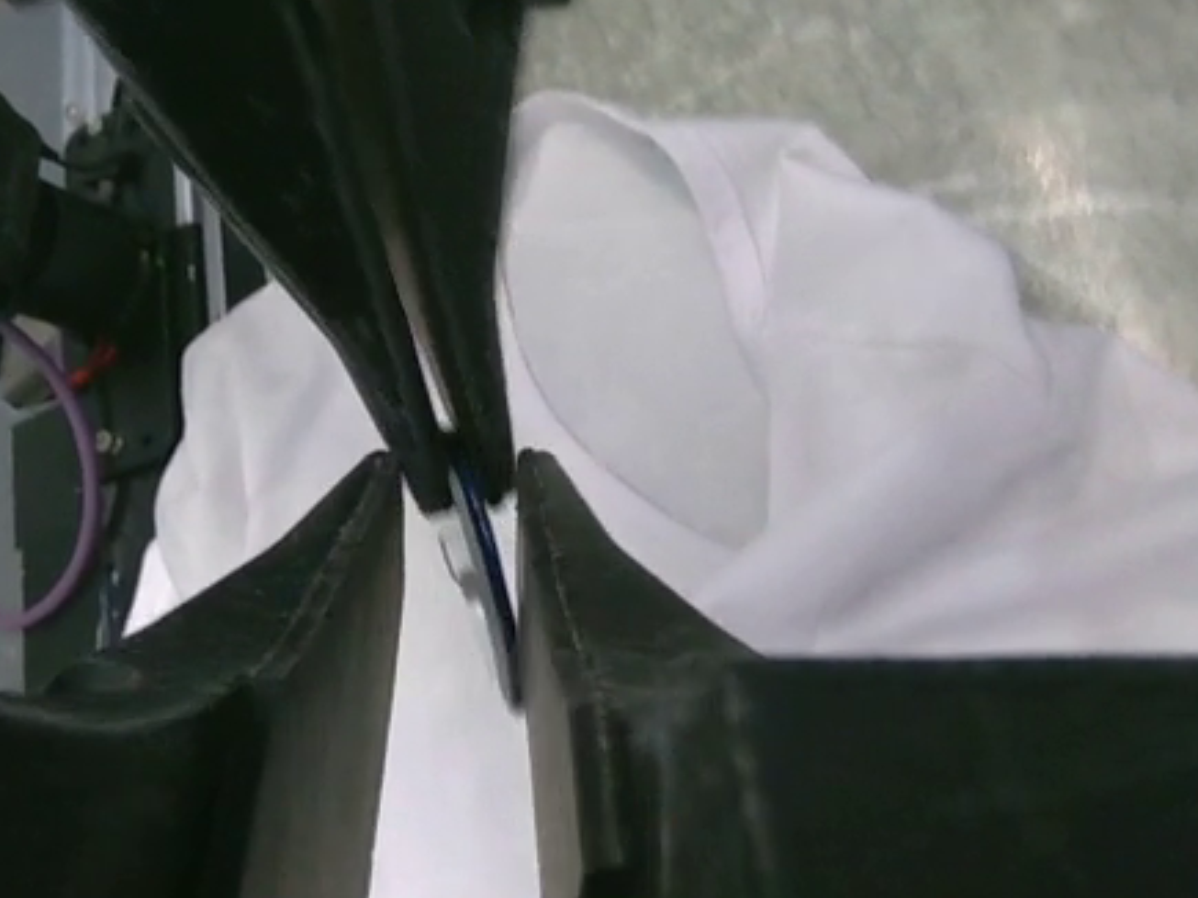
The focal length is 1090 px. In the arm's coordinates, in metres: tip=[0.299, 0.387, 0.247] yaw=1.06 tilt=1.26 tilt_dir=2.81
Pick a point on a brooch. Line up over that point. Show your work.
Brooch: pixel (486, 544)
Spot straight below the gripper: (457, 473)
Error right in the image ≈ 0.002 m
Error up in the image ≈ -0.009 m
Image right, in the arm's axes = (cos(yaw), sin(yaw)) = (cos(1.06), sin(1.06)) = (0.489, 0.872)
Image up, in the arm's axes = (-sin(yaw), cos(yaw)) = (-0.872, 0.489)
Move = error right × image right + error up × image up = 0.002 × (0.489, 0.872) + (-0.009) × (-0.872, 0.489) = (0.009, -0.003) m
Goal = tip + move = (0.299, 0.387) + (0.009, -0.003) = (0.308, 0.384) m
Length of the move = √(0.009² + (-0.003)²) = 0.009 m
Lined up to begin with (within 0.02 m)? 0.009 < 0.02, so yes
